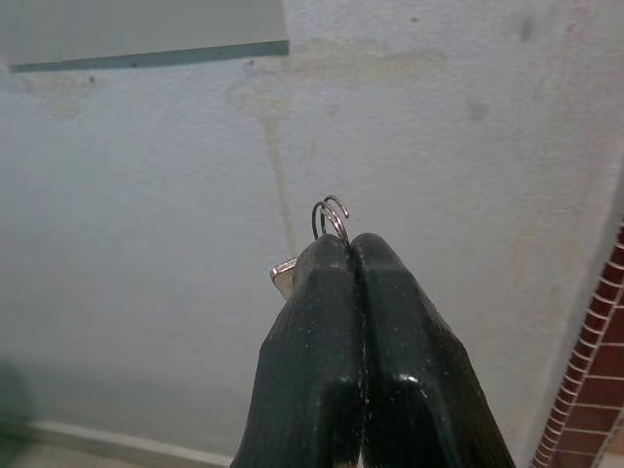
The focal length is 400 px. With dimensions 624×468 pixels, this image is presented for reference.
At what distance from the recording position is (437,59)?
304mm

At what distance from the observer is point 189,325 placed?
55.4 centimetres

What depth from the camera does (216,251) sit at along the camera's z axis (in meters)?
0.467

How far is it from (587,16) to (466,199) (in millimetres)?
156

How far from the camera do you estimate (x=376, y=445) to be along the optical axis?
61 mm

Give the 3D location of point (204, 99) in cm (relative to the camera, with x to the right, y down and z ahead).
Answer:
(-10.0, -12.1, 36.5)

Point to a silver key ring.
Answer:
(331, 217)

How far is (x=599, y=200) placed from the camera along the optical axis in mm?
332

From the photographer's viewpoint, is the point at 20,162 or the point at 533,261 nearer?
the point at 533,261

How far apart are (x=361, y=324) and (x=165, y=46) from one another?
1.173 ft

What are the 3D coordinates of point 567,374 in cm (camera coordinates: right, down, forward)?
(28.4, 16.1, 43.6)

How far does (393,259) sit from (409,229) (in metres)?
0.319

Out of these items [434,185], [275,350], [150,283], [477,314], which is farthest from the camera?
[150,283]

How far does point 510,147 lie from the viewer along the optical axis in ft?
1.071

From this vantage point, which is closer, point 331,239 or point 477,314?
point 331,239

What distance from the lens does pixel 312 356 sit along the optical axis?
2.30 inches

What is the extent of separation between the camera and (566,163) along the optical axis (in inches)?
12.71

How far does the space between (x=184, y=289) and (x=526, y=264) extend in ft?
1.317
